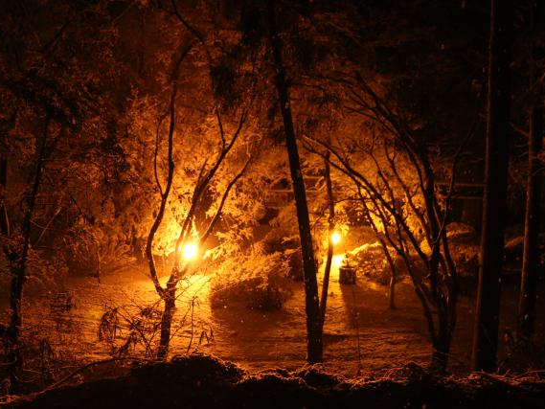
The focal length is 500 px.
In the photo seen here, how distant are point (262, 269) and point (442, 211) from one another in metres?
4.47

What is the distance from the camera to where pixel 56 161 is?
9527 millimetres

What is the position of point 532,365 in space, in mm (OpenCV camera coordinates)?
(4053, 2513, 7871)

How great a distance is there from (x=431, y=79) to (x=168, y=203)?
255 inches

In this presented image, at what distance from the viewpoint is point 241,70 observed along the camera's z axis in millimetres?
9074

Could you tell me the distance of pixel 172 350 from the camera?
11.5 metres

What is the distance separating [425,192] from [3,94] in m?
7.41

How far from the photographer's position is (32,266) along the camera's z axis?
934 centimetres

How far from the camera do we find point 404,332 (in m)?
13.6

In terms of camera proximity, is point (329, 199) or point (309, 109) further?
point (329, 199)

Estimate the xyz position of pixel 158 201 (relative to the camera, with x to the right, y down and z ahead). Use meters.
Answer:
(-2.65, -0.07, 11.63)

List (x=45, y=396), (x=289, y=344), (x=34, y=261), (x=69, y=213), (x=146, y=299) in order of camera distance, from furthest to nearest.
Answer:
1. (x=146, y=299)
2. (x=289, y=344)
3. (x=69, y=213)
4. (x=34, y=261)
5. (x=45, y=396)

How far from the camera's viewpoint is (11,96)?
7953 mm

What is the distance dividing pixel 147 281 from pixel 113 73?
10614mm

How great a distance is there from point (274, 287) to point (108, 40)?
9215mm

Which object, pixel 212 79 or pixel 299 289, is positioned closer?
pixel 212 79

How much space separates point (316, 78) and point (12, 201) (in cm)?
626

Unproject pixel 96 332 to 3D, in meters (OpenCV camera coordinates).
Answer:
(-4.42, 3.22, 12.54)

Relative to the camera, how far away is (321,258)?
1869 cm

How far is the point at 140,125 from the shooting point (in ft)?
34.4

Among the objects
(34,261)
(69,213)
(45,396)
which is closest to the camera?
(45,396)

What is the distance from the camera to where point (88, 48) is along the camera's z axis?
30.7 feet

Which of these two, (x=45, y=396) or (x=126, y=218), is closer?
(x=45, y=396)
